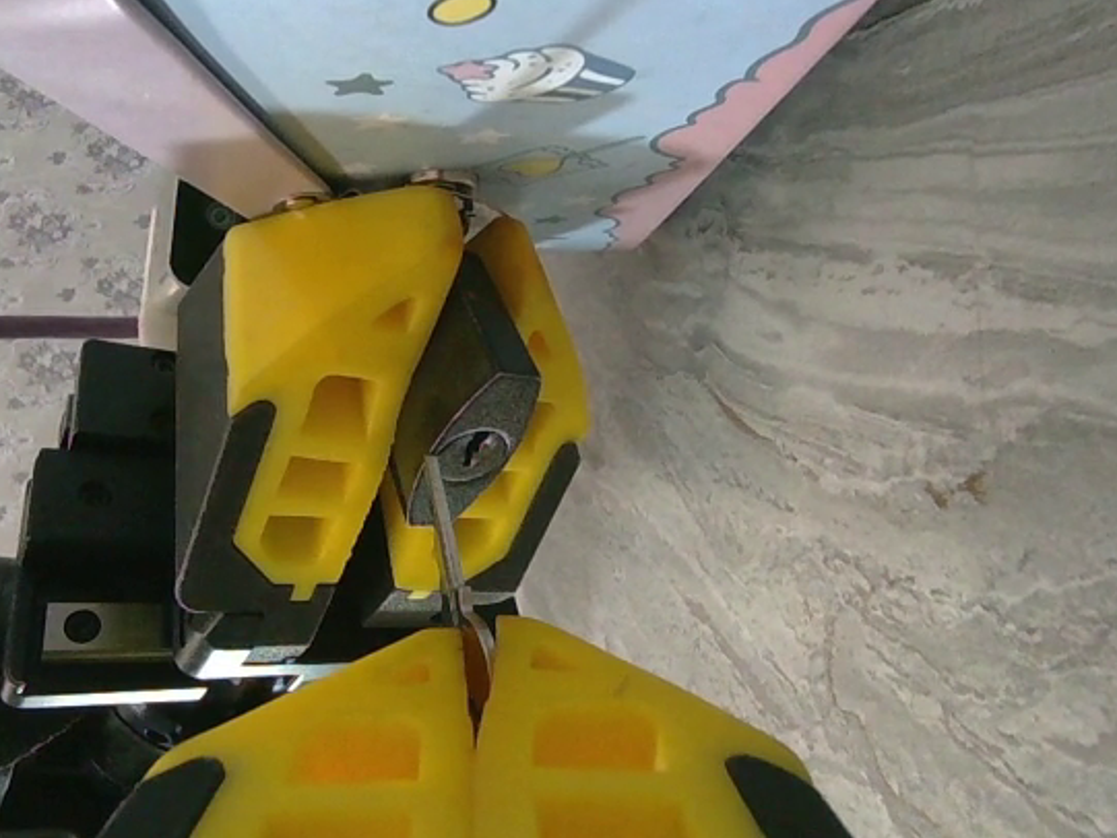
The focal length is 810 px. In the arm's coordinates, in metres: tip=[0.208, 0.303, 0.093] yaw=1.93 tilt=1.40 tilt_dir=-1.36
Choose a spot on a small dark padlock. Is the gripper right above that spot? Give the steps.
Small dark padlock: pixel (473, 409)
Where the gripper would land: (1042, 589)
Error right in the picture: about -0.021 m
Error up in the picture: about 0.024 m
Picture right, in the arm's axes = (cos(yaw), sin(yaw)) = (cos(1.93), sin(1.93)) = (-0.352, 0.936)
Picture up, in the arm's axes = (-sin(yaw), cos(yaw)) = (-0.936, -0.352)
Move = error right * picture right + error up * picture up = -0.021 * (-0.352, 0.936) + 0.024 * (-0.936, -0.352) = (-0.015, -0.028) m
Target = tip + move = (0.208, 0.303) + (-0.015, -0.028) = (0.193, 0.275) m
Distance to move = sqrt((-0.015)^2 + (-0.028)^2) = 0.032 m
Lined up (within 0.02 m)? 0.032 >= 0.02, so no
